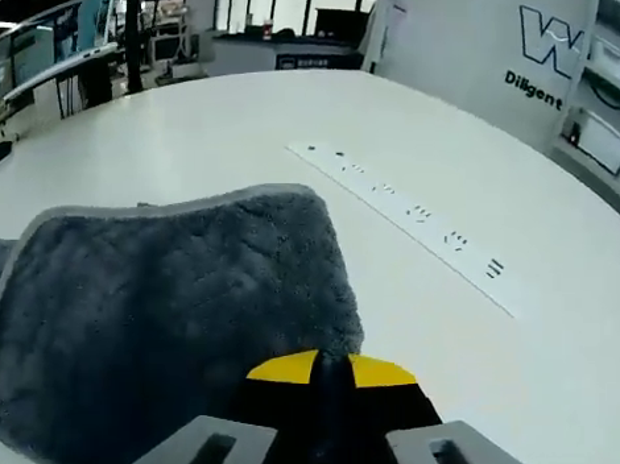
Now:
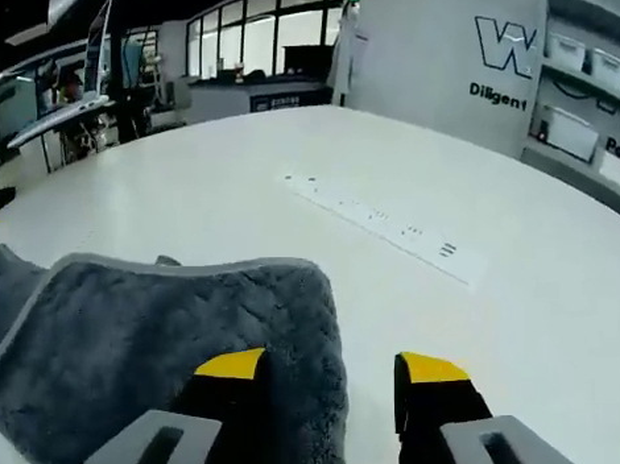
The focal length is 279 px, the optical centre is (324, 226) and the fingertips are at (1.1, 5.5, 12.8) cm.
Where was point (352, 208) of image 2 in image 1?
[385, 197]
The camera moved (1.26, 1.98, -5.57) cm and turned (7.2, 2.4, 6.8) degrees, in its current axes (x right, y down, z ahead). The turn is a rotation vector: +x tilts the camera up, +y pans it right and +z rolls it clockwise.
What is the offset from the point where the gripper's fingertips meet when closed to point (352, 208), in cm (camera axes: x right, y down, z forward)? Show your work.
In image 1: (385, 197)
Lens distortion: small
With the camera's turn undone = (385, 197) rotated by (-7.2, -2.4, -6.8) degrees = (371, 226)
Disparity in x = 371 − 352 = 19 px
Pixels from centre = 371 − 324 = 47 px
Depth = (focal length × move right − pixels from centre × move ahead) / disparity = (279 × 1.26 − 47 × (-5.57)) / 19 = (351.54 − (-261.79)) / 19 = 613.33 / 19 = 32.3 cm
Right of the camera = (x − centre x) × depth / focal length = (352 − 324) × 32.3 / 279 = 3.2 cm
Down from the camera = (y − centre y) × depth / focal length = (208 − 226) × 32.3 / 279 = -2.1 cm
From the fingertips = (right, down, depth) − fingertips = (3.2, -2.1, 32.3) − (1.1, 5.5, 12.8) = (2.1, -7.6, 19.5) cm
Is that point where the fingertips would close? no
